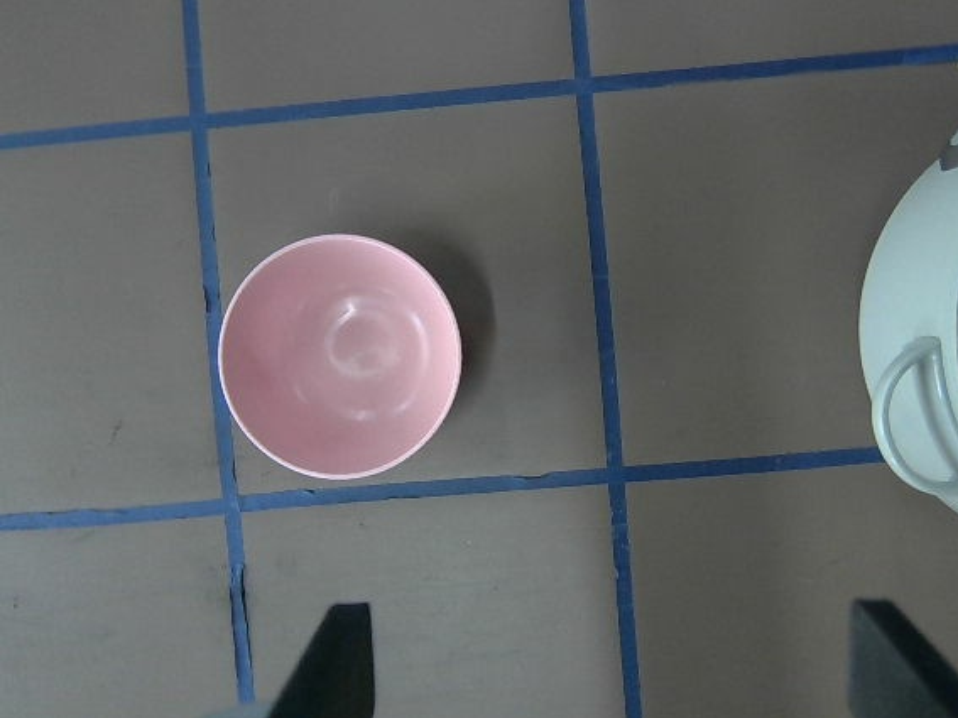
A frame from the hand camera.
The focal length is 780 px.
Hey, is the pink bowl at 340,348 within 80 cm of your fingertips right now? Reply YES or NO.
YES

